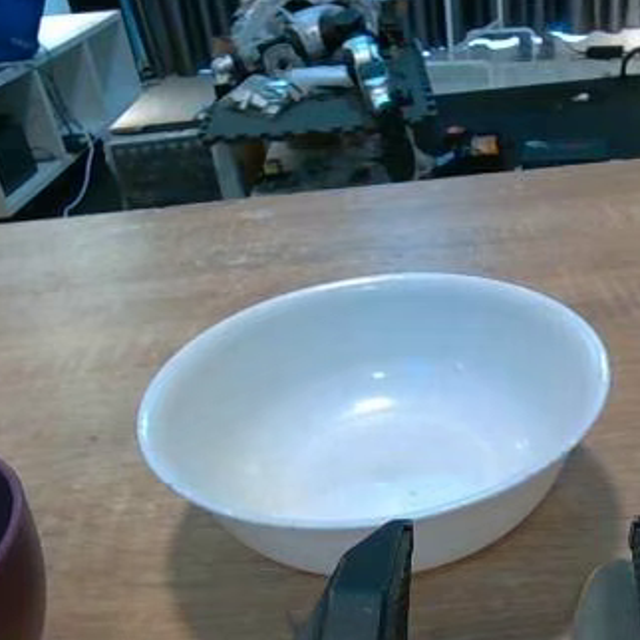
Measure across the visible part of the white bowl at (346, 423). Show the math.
Real size ≈ 14.0 cm
Edges: (136, 428), (597, 418)
Size in the image = √((597 - 136)² + (428 - 418)²) = 461 px
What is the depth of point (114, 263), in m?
0.51
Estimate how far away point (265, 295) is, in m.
0.45
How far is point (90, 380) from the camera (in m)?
0.39
